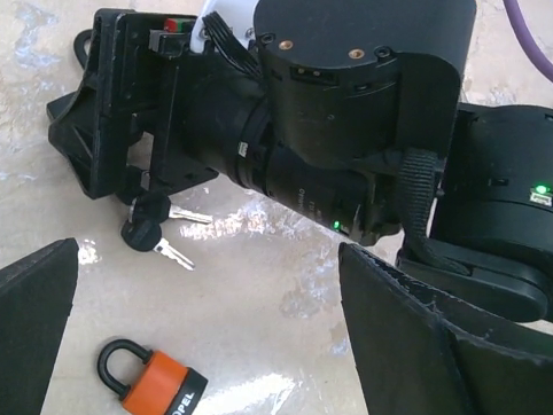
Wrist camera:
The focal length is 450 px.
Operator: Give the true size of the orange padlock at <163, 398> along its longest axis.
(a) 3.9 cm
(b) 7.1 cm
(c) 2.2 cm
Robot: (b) 7.1 cm
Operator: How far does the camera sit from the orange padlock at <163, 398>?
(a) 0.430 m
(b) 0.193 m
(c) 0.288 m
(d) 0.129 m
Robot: (c) 0.288 m
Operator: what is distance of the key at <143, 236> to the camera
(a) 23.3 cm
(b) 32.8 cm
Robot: (b) 32.8 cm
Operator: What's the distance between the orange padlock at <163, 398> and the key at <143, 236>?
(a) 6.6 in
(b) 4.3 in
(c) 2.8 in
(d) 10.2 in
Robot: (b) 4.3 in
